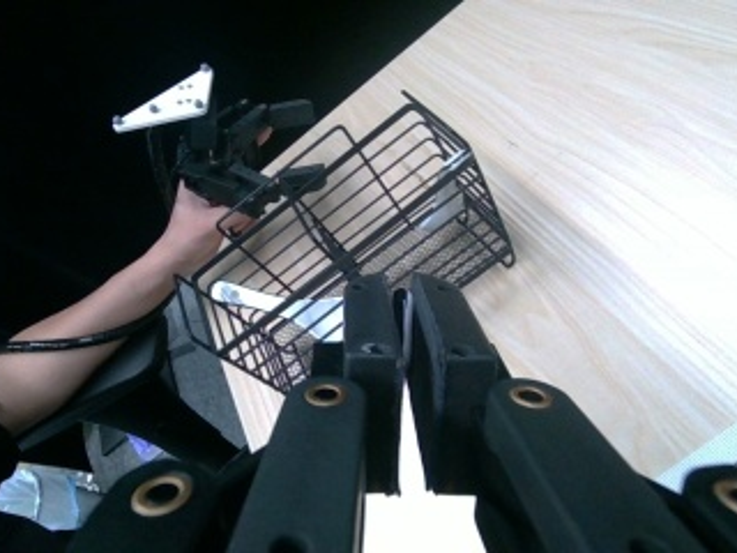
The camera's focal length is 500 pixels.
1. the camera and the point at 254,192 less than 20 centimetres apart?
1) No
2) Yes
1
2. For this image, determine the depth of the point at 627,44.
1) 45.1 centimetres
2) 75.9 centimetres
1
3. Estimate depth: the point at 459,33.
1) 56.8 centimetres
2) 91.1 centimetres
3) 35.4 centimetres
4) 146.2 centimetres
1
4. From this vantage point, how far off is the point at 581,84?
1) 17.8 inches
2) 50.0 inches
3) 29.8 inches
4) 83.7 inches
1
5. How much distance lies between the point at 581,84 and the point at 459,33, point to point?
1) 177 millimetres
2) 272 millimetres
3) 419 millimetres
1
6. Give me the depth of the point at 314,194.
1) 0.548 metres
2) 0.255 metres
1
